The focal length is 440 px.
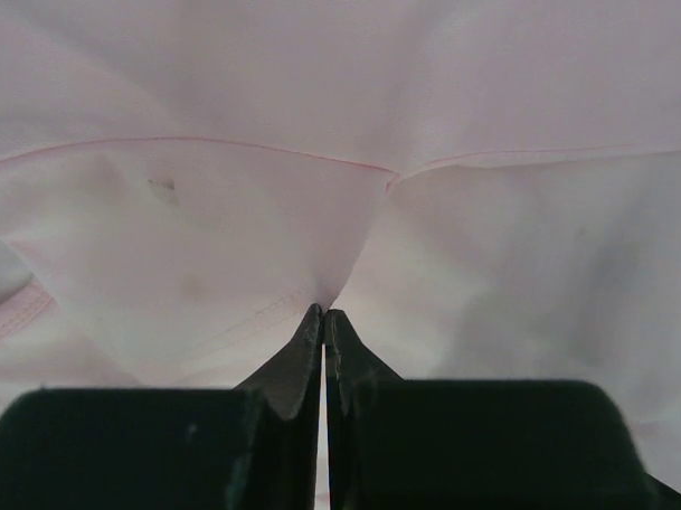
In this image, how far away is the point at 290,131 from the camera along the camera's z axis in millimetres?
184

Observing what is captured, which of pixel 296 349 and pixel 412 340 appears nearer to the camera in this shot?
pixel 296 349

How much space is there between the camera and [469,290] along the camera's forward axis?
22.2cm

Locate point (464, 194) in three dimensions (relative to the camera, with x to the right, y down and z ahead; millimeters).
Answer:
(57, -28, 201)

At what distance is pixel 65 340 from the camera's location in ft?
0.719

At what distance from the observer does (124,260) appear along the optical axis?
0.663ft

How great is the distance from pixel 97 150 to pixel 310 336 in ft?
0.429

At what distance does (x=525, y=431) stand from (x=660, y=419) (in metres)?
0.310

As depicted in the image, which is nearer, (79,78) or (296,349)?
(296,349)

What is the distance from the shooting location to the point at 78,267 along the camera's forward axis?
0.200m

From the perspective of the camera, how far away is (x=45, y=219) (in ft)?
0.617

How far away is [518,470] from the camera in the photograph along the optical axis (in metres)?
0.030

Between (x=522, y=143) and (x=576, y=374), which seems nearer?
(x=522, y=143)

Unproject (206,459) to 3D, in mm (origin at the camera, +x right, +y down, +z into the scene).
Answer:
(-9, 14, 30)

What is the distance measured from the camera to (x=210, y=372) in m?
0.235

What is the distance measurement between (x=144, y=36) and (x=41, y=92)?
1.85 inches

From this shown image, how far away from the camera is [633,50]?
0.591 feet

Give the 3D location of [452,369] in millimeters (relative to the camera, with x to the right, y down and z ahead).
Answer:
(62, 64, 242)

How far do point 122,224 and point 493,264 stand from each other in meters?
0.175

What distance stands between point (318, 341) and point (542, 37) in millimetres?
155

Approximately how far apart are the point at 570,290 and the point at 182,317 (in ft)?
0.649

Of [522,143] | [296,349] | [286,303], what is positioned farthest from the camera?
[286,303]

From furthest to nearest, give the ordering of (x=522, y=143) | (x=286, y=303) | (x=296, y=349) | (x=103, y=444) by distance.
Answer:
(x=286, y=303)
(x=522, y=143)
(x=296, y=349)
(x=103, y=444)
